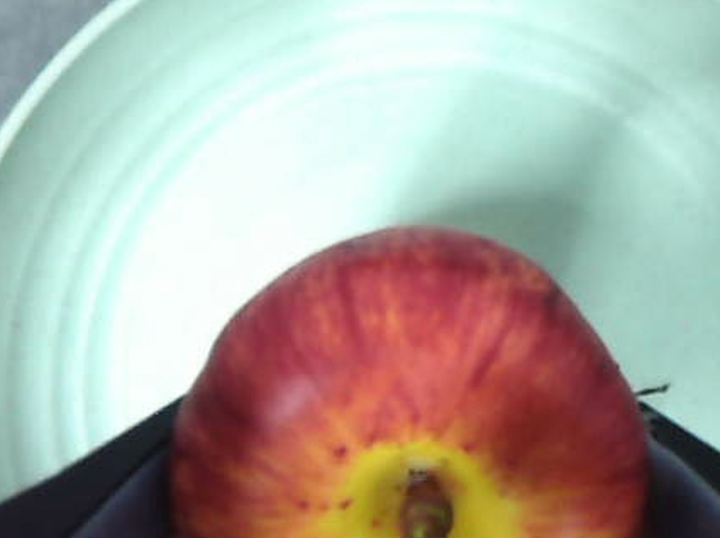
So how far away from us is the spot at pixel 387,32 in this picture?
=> About 0.168 meters.
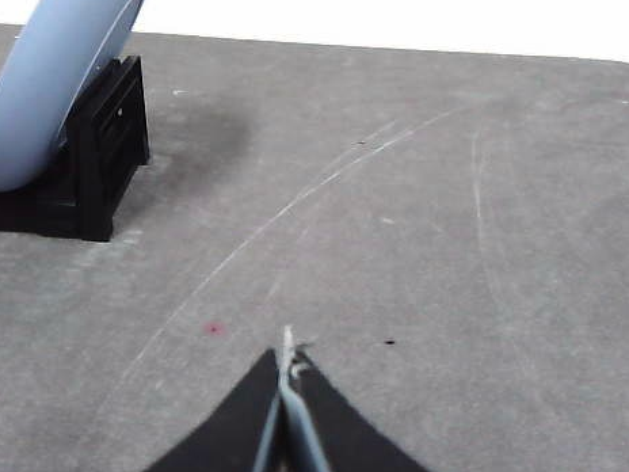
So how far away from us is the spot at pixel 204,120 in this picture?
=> About 0.529 meters.
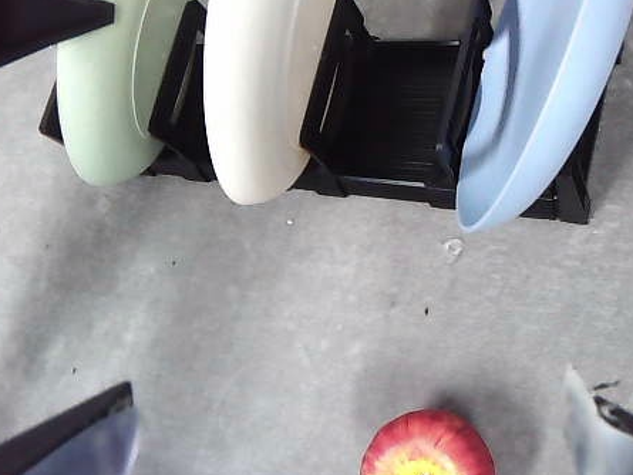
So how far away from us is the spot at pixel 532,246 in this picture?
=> About 0.389 meters.
